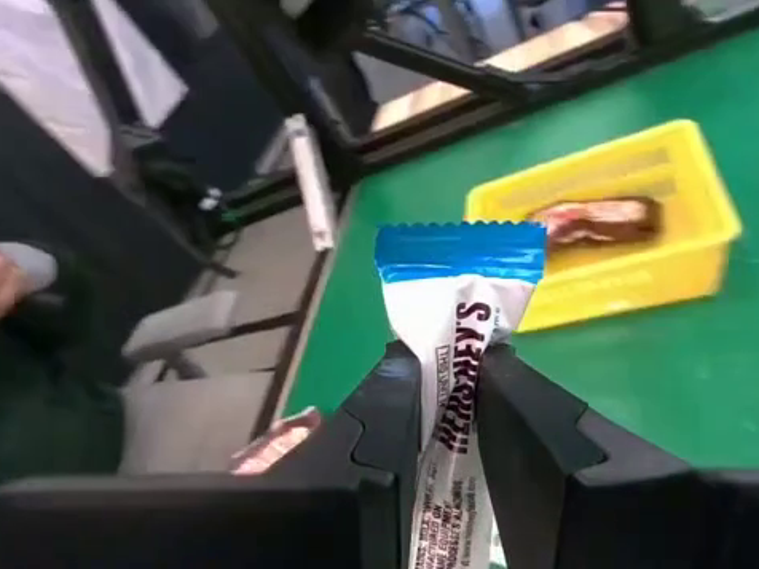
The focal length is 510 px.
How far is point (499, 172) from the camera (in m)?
0.50
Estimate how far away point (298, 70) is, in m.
0.54
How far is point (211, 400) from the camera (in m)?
0.50
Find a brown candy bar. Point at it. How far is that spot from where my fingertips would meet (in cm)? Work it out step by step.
Where the fingertips would meet: pixel (458, 370), depth ≈ 10.9 cm
Brown candy bar: pixel (617, 220), depth ≈ 33.5 cm
Forward = object depth − fingertip depth = 33.5 − 10.9 = 22.6 cm
Right of the fingertips ≈ 12.7 cm
Down from the fingertips ≈ -6.0 cm
Total distance = √(forward² + right² + down²) = √(22.6² + 12.7² + (-6.0)²) = 26.6 cm
